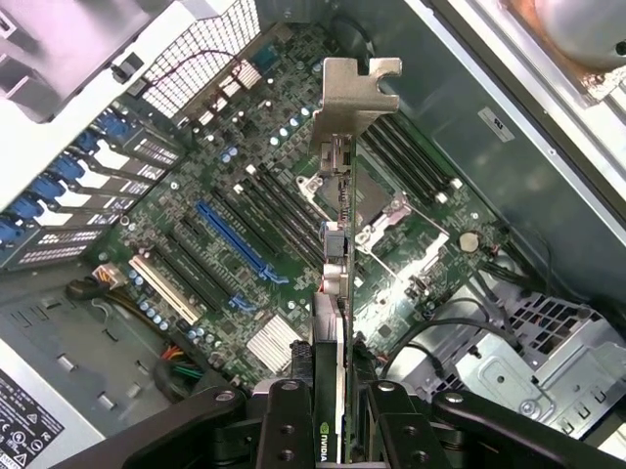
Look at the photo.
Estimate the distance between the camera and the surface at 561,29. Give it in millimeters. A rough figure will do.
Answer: 377mm
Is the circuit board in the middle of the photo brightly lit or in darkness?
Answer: Brightly lit
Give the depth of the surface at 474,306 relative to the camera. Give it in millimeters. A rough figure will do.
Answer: 398mm
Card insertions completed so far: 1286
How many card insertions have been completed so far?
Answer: So far, 1286 card insertions have been completed.
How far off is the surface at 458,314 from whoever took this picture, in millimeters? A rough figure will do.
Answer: 395mm
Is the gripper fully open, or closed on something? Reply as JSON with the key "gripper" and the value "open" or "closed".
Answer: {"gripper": "closed"}
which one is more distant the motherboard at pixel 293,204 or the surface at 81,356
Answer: the motherboard at pixel 293,204
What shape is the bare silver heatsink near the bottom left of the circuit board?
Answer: Square
